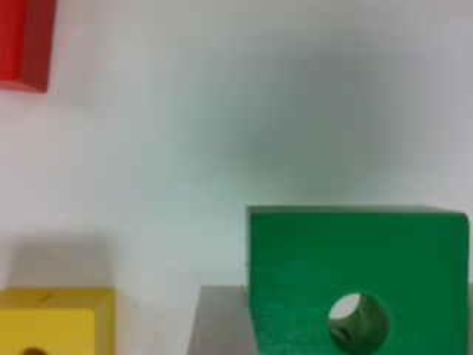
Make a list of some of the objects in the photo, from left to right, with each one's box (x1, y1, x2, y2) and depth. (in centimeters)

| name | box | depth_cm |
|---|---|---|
| red block | [0, 0, 56, 92] | 17.7 |
| yellow block | [0, 288, 115, 355] | 17.9 |

